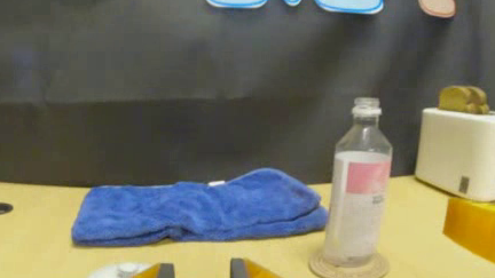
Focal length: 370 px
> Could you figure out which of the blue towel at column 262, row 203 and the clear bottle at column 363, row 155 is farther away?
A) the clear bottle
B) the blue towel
B) the blue towel
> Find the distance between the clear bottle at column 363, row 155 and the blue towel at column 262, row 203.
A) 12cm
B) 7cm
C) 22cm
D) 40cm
C) 22cm
